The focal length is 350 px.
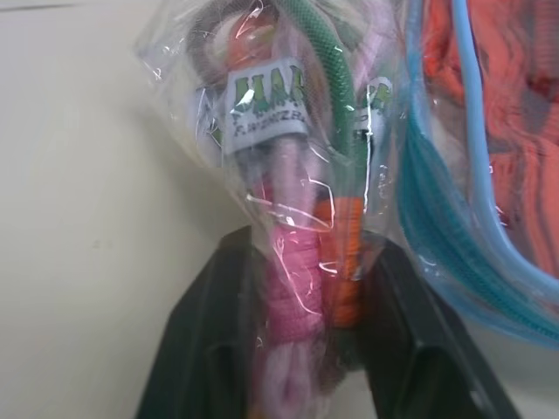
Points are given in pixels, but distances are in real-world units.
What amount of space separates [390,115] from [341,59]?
18 millimetres

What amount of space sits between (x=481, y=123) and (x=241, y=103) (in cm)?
6.6

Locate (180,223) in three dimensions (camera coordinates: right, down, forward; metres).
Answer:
(-0.034, 0.004, 0.118)

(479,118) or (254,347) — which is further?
(479,118)

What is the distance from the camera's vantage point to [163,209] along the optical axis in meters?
0.121

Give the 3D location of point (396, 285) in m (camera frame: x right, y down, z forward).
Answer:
(0.022, 0.014, 0.064)

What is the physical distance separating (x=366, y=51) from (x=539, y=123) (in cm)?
6.2

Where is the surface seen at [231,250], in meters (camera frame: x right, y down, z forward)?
(-0.010, 0.008, 0.069)

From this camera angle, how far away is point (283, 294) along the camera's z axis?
6.8 cm

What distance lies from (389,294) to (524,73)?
0.099m

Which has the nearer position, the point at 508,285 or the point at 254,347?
the point at 254,347

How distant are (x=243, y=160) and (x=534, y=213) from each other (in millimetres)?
79

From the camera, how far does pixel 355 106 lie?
0.078 m

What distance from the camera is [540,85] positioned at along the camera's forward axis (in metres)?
0.110

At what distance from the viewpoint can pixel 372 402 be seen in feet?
0.220

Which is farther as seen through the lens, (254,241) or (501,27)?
(501,27)

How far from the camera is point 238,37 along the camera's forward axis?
97mm

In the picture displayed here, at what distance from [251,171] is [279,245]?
1.8 centimetres

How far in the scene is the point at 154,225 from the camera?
11.9 centimetres

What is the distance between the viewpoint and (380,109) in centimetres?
7.9

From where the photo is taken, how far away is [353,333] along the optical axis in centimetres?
7.2
